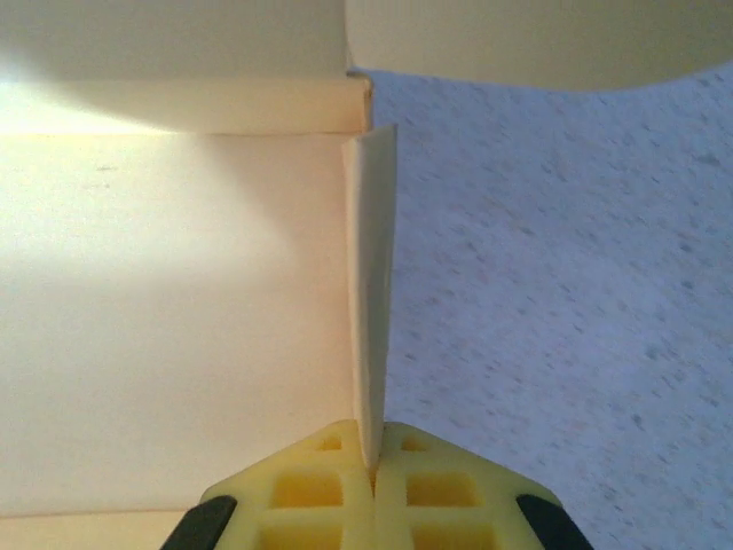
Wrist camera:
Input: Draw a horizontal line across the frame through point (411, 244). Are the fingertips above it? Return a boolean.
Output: False
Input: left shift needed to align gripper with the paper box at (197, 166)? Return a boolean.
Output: True
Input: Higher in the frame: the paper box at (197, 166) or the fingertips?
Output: The paper box at (197, 166)
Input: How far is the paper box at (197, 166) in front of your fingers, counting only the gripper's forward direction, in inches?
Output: 0.6
